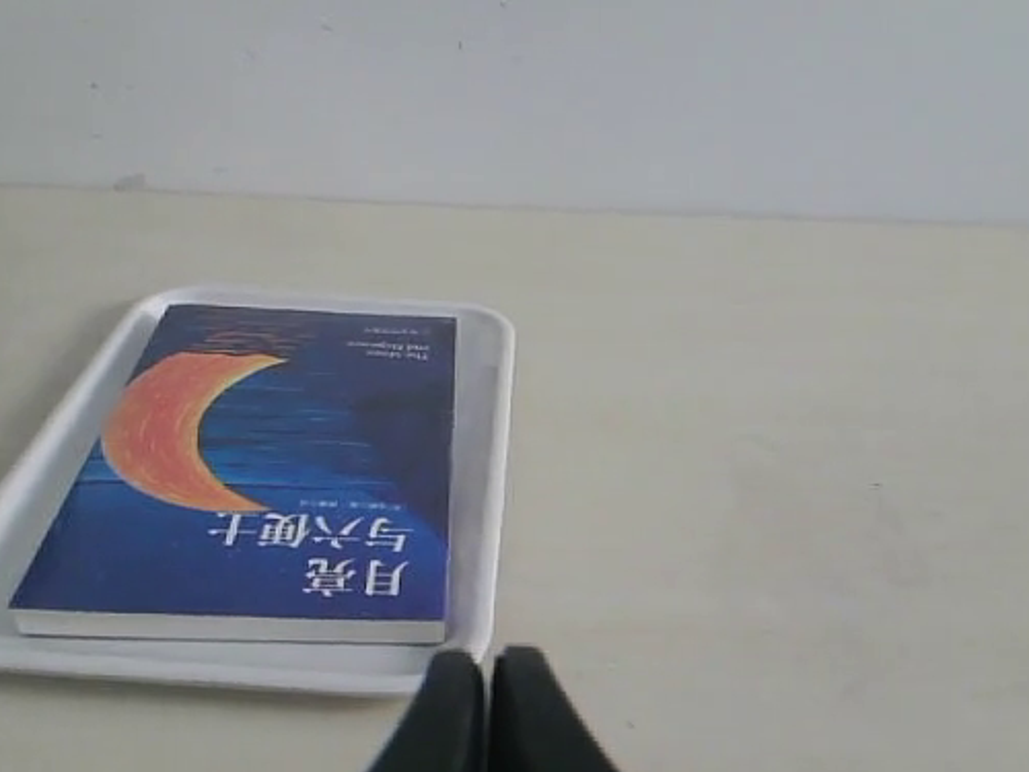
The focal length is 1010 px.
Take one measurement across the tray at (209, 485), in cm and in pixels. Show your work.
True size ≈ 19.5 cm
Opposite edges: (11, 471), (501, 507)
Size in pixels = √((501 - 11)² + (507 - 471)²) = 491 px
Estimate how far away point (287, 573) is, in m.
0.363
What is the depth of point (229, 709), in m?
0.330
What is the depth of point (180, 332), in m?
0.493
